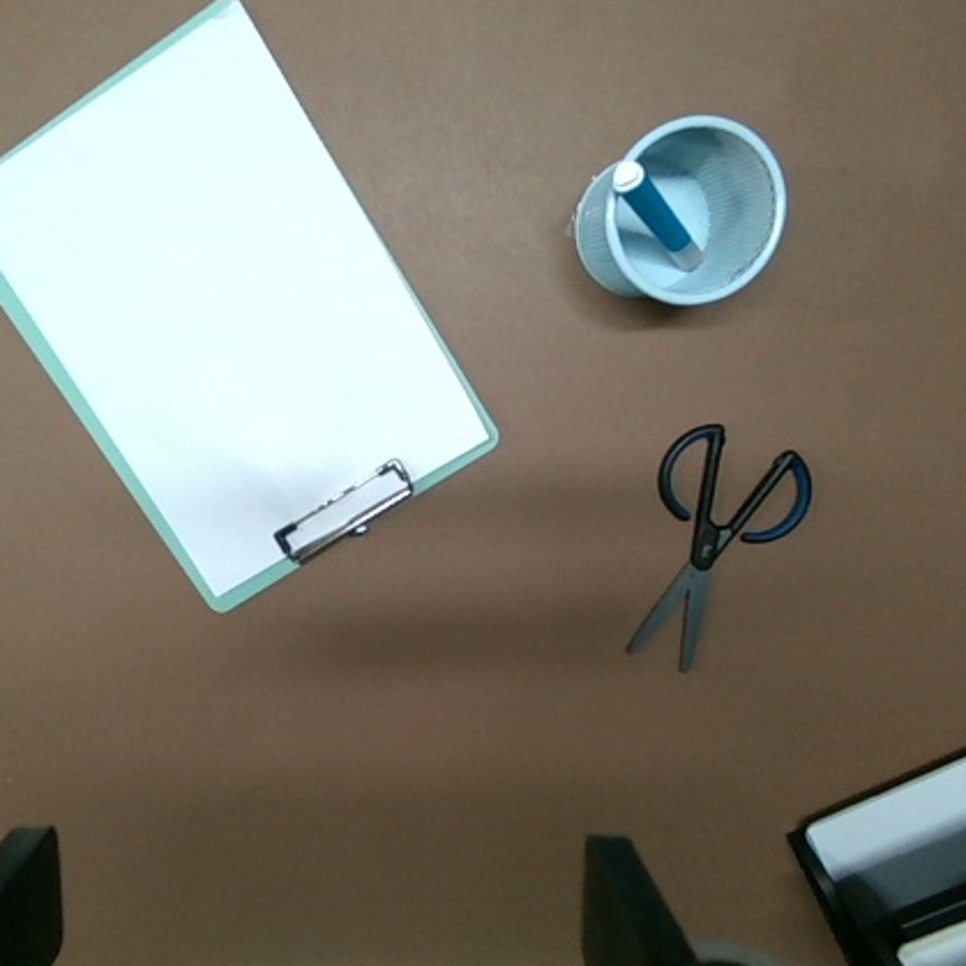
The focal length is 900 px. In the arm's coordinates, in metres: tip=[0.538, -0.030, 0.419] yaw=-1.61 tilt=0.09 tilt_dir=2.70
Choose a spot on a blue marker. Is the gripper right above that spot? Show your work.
Blue marker: pixel (630, 183)
Spot straight below the gripper: (386, 499)
Gap right in the picture ≈ 0.121 m
Gap up in the picture ≈ 0.170 m
Picture right, in the arm's axes = (cos(yaw), sin(yaw)) = (cos(-1.61), sin(-1.61)) = (-0.039, -0.999)
Picture up, in the arm's axes = (-sin(yaw), cos(yaw)) = (0.999, -0.039)
Move = gap right × picture right + gap up × picture up = 0.121 × (-0.039, -0.999) + 0.170 × (0.999, -0.039) = (0.165, -0.128) m
New position = tip + move = (0.538, -0.030) + (0.165, -0.128) = (0.703, -0.158) m
Distance to move = √(0.165² + (-0.128)²) = 0.209 m
Lined up (within 0.02 m)? 0.209 ≥ 0.02, so no
